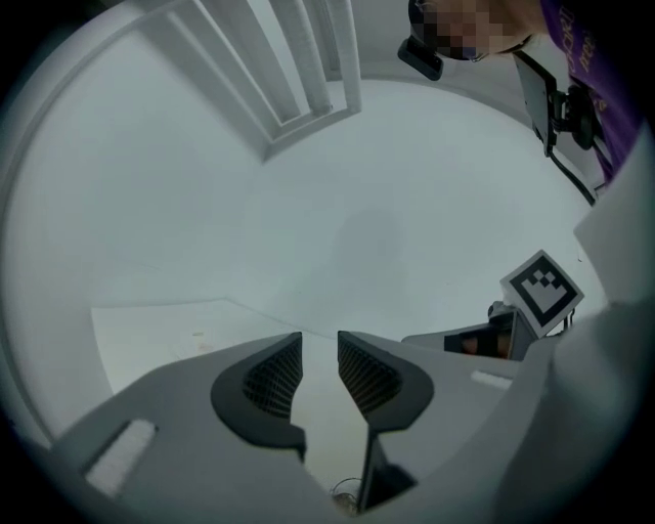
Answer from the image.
[request] depth check: the spot at pixel <200, 186> vs the spot at pixel <368, 347>, which is farther
[reply] spot at pixel <200, 186>
[request] In three-dimensional space, how far apart are the spot at pixel <368, 347> and the spot at pixel <388, 207>, in cm? Just the number.
[reply] 64.5
[request] depth from camera for the spot at pixel <413, 135>
Use cm. Just the number.
[reply] 62.9
